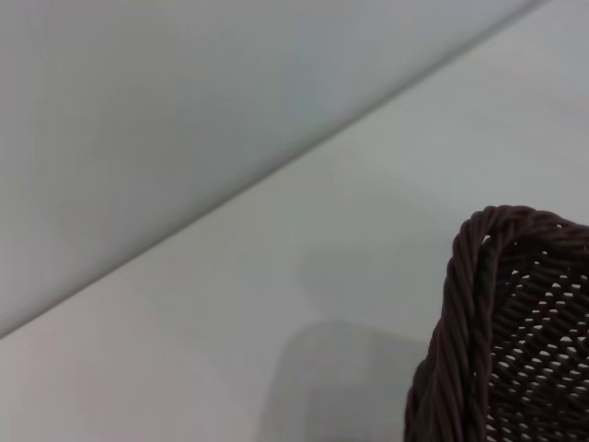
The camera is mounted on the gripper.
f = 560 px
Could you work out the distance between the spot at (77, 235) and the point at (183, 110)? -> 9.9 cm
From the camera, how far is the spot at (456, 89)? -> 53.6 cm
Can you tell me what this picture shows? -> Part of a dark brown woven basket sits at the lower right against plain, pale grey-white surfaces that meet along a diagonal line.
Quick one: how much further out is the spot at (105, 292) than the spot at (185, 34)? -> 6.1 cm
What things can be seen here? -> A dark woven basket and pale, plain surfaces.
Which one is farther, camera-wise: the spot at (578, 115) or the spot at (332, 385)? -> The spot at (578, 115)
